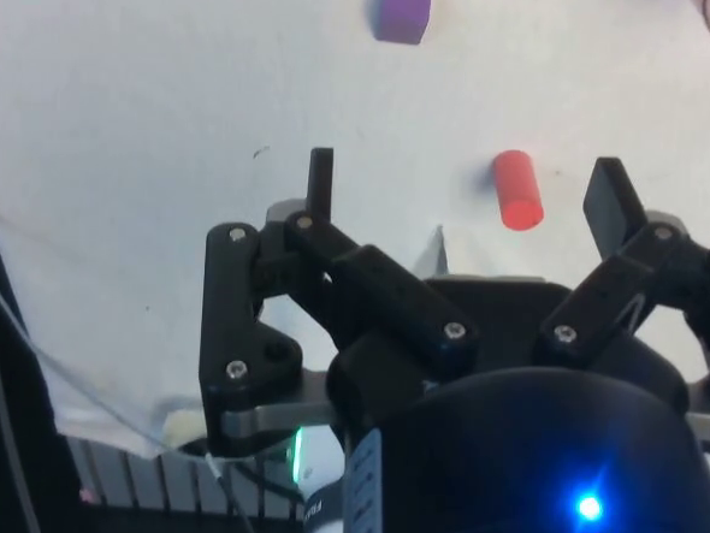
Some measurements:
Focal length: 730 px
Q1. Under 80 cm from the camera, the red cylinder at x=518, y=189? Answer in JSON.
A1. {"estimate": true}

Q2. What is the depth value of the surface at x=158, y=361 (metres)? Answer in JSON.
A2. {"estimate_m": 0.722}

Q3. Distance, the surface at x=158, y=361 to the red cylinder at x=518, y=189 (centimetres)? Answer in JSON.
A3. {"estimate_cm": 40.4}

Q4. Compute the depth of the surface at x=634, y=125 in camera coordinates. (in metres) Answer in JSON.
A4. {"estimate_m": 0.518}

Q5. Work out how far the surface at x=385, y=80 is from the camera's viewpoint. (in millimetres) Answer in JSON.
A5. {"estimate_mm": 501}

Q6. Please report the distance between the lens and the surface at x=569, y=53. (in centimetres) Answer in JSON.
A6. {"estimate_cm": 48.4}

